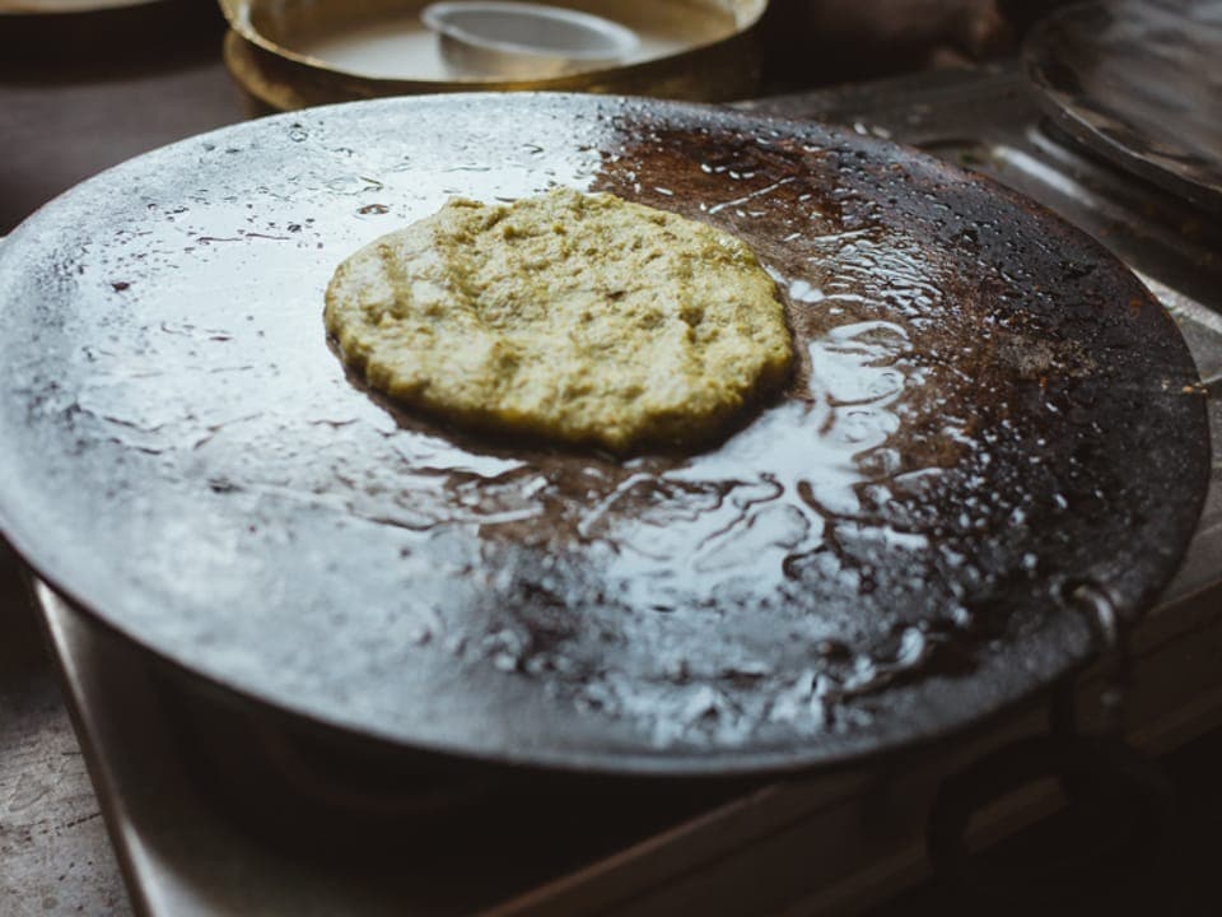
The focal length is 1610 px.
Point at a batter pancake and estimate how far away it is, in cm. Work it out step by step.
Position in the image: (565, 319)
Endpoints: (329, 303), (787, 338)
Size in the image = sqrt((787 - 329)**2 + (338 - 303)**2) = 459 px
Actual size ~ 15.7 cm
Distance from the camera = focal length * actual size / size in the image = 1610 * 15.7 / 459 = 55.1 cm
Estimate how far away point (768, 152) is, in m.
0.665
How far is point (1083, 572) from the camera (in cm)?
46.9
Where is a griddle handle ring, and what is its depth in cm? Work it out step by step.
Position in the image: (1078, 786)
Endpoints: (926, 837), (1165, 776)
Size in the image = sqrt((1165 - 926)**2 + (837 - 776)**2) = 247 px
Actual size ~ 6.9 cm
Distance from the camera = focal length * actual size / size in the image = 1610 * 6.9 / 247 = 45.0 cm
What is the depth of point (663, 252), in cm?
58.4
